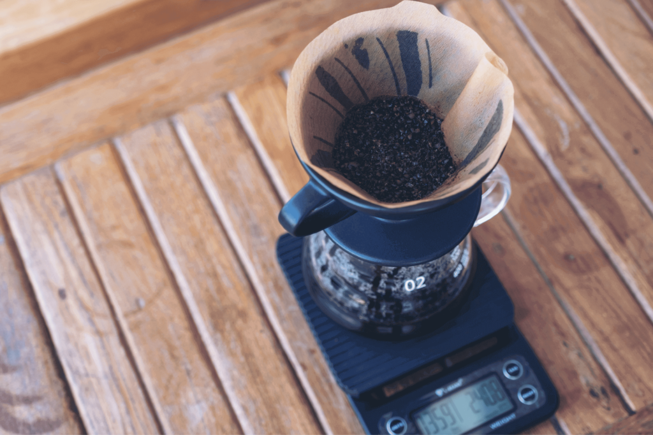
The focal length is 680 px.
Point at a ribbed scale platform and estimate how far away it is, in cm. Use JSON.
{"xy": [402, 355], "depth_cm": 45.8}
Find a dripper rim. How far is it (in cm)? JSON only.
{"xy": [384, 210], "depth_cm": 30.5}
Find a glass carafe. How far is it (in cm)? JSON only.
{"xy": [395, 286], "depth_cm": 40.7}
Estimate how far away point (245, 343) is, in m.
0.497
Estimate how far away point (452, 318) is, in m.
0.463
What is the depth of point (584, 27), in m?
0.565
